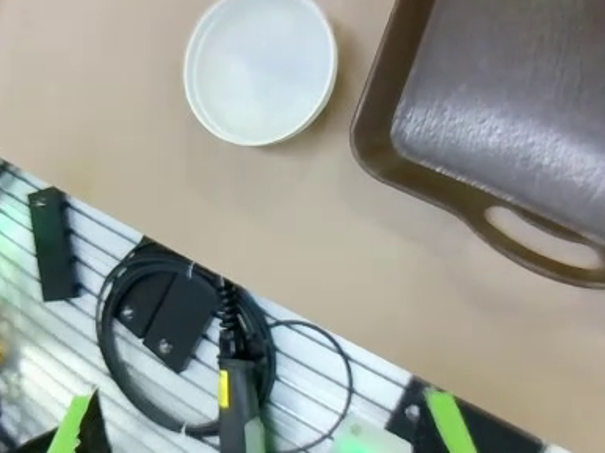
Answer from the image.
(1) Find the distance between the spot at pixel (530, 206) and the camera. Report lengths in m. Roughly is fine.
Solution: About 0.35 meters.
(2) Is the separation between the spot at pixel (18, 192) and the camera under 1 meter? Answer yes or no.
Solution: Yes.
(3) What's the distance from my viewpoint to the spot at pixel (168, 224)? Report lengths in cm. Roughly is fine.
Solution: About 46 centimeters.
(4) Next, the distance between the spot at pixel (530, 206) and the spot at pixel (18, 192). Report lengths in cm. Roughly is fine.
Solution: About 66 centimeters.
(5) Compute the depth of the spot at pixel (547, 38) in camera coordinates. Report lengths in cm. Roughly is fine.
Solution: About 34 centimeters.
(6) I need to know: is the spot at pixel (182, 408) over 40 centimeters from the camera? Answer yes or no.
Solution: Yes.
